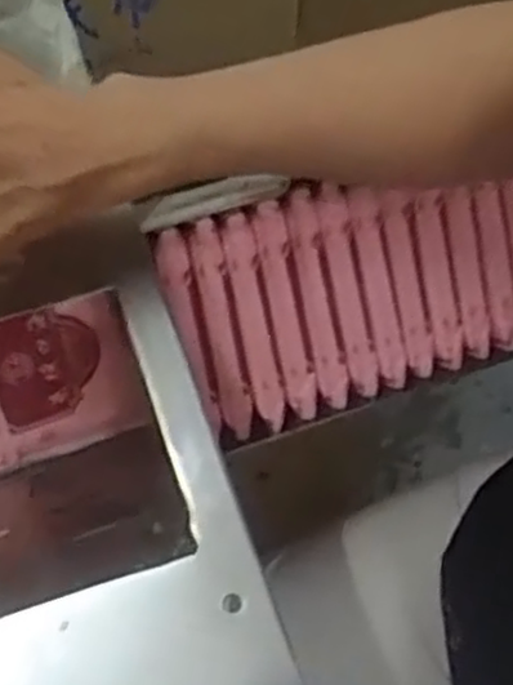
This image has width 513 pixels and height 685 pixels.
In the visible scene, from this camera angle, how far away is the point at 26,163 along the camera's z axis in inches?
13.67

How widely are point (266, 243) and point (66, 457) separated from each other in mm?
180

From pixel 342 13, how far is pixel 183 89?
382 millimetres

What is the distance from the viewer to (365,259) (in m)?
0.49

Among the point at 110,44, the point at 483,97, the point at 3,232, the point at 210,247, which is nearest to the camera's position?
the point at 3,232

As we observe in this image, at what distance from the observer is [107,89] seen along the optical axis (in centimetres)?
37.2

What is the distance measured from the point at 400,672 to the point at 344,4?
48.6cm

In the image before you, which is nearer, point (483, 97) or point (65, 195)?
point (65, 195)

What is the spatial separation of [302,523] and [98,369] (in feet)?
2.03

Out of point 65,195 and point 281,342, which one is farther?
point 281,342

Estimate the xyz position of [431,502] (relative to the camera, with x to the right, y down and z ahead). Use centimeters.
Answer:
(10.4, 9.5, 55.6)

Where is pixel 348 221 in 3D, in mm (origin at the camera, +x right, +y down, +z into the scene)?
(48, -64, 478)

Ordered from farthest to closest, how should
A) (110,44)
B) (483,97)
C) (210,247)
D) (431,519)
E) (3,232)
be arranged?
(110,44) > (431,519) > (210,247) > (483,97) > (3,232)

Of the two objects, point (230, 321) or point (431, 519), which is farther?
point (431, 519)

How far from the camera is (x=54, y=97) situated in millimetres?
364

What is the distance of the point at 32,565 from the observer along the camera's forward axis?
414 millimetres

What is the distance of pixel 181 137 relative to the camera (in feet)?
1.20

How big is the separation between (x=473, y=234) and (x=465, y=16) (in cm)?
12.9

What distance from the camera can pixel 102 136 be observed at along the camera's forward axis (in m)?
0.36

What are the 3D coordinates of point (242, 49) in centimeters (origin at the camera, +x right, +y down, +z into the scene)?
(-1.1, -22.9, 70.5)

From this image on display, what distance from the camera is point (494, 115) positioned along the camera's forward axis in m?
0.40

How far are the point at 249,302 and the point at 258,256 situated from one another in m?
0.03

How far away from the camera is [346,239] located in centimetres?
48.1
